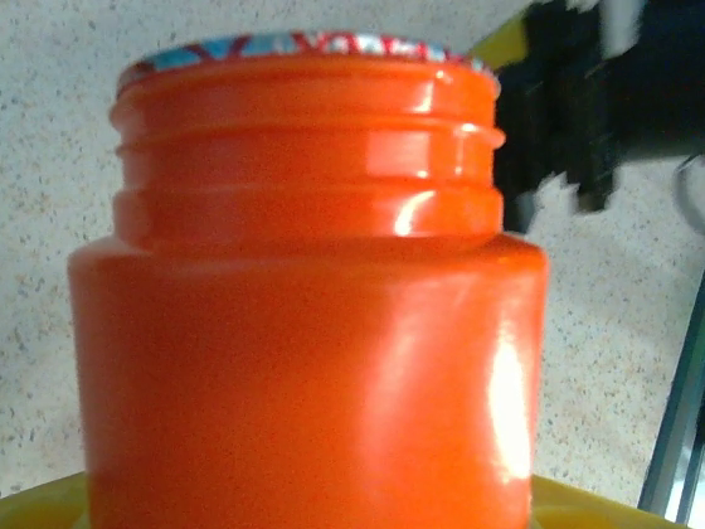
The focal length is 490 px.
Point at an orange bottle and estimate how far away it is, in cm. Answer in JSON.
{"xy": [309, 305], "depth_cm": 4.5}
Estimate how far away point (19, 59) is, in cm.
26.8
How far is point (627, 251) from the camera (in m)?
0.380
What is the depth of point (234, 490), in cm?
4.8
